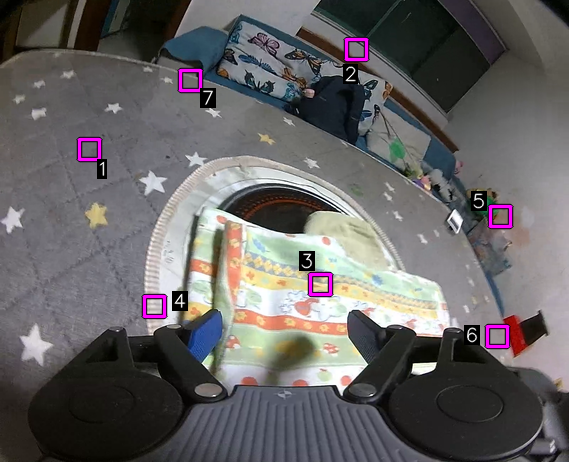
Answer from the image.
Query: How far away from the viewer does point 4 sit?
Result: 0.151 m
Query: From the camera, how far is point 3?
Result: 0.209 m
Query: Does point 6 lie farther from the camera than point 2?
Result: no
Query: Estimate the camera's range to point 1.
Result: 0.181 m
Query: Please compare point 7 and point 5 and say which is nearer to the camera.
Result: point 7
